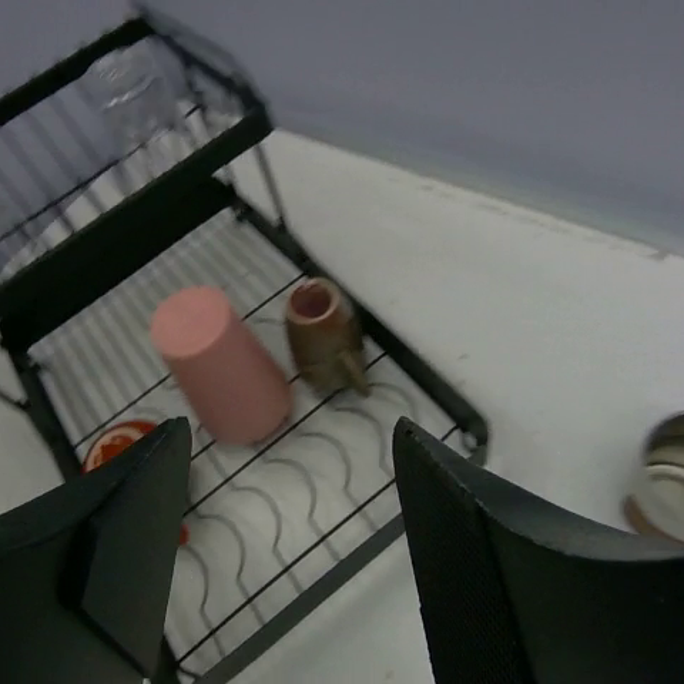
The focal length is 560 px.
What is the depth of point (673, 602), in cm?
4.3
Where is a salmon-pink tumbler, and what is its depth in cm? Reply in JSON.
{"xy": [230, 378], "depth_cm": 40.5}
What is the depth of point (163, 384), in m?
0.530
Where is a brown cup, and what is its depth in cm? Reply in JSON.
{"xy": [321, 324], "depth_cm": 41.6}
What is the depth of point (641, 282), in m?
0.486
